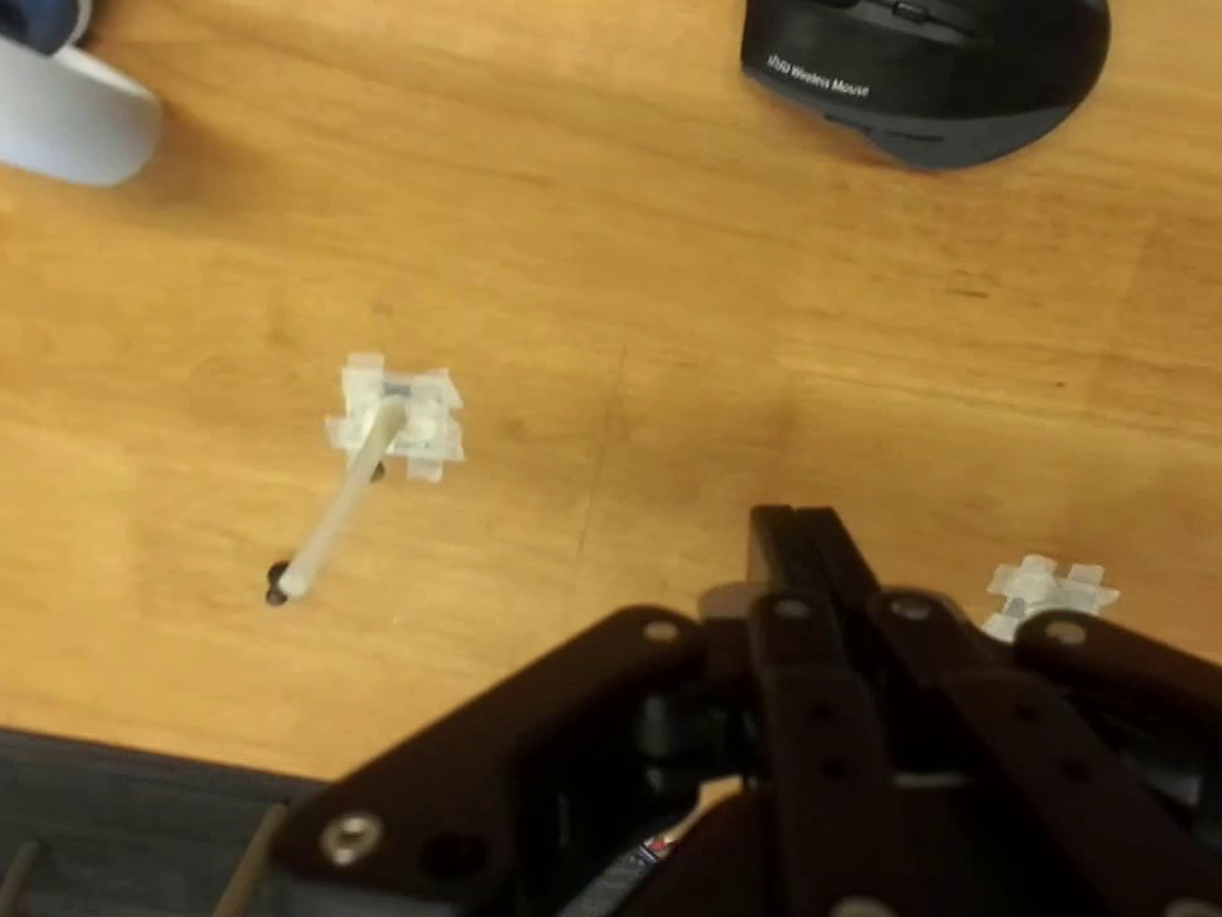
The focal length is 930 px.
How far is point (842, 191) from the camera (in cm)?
29.8
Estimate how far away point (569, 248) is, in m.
0.307
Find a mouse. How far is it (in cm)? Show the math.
Pixel: (954, 78)
Endpoints: (760, 85), (1094, 85)
Span in pixels = 1094 - 760 = 334 px
Real span ~ 9.7 cm
Distance = focal length * real span / span in pixels = 930 * 9.7 / 334 = 27.0 cm
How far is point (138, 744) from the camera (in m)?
0.397
